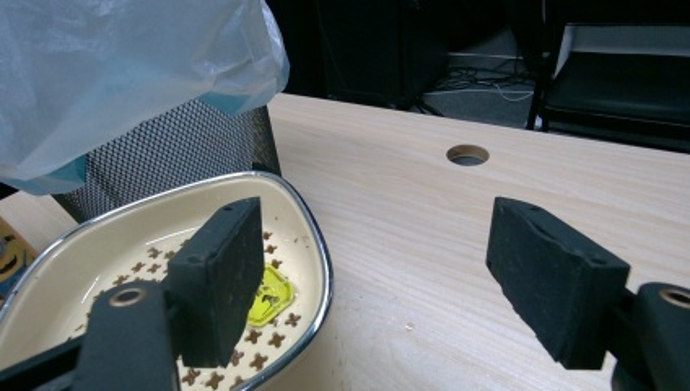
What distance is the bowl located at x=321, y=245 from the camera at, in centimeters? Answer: Around 15.8 centimeters.
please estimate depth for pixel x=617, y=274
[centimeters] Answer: Roughly 6.3 centimeters.
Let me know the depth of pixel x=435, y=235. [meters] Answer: Around 0.332 meters.
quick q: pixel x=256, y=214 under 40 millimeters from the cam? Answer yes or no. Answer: No
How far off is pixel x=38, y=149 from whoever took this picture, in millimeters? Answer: Around 183 millimeters.
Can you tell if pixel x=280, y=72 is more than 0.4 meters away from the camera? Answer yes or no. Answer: No
